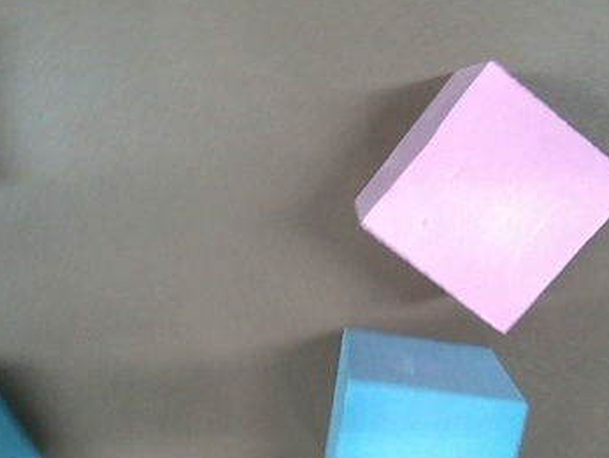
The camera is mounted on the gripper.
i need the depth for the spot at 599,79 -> Approx. 10.2 in.
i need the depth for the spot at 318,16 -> Approx. 10.3 in.
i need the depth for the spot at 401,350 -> Approx. 10.2 in.
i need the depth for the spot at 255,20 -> Approx. 10.3 in.
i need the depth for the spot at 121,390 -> Approx. 11.4 in.
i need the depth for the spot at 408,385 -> Approx. 8.8 in.
